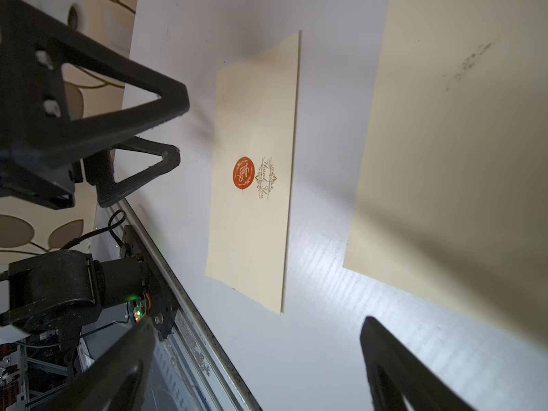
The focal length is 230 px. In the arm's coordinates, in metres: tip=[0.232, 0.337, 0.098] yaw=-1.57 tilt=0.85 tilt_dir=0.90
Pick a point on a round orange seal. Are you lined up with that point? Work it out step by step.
Round orange seal: at (243, 172)
Where the gripper would land if lowered vertically: (341, 281)
Offset right in the picture ~ -0.097 m
Offset up in the picture ~ 0.081 m
Picture right, in the arm's axes = (cos(yaw), sin(yaw)) = (cos(-1.57), sin(-1.57)) = (0.001, -1.000)
Picture up, in the arm's axes = (-sin(yaw), cos(yaw)) = (1.000, 0.001)
Move = offset right * picture right + offset up * picture up = -0.097 * (0.001, -1.000) + 0.081 * (1.000, 0.001) = (0.081, 0.097) m
Target = tip + move = (0.232, 0.337) + (0.081, 0.097) = (0.313, 0.434) m
Length of the move = sqrt(0.081**2 + 0.097**2) = 0.126 m
Lined up (within 0.02 m)? 0.126 >= 0.02, so no
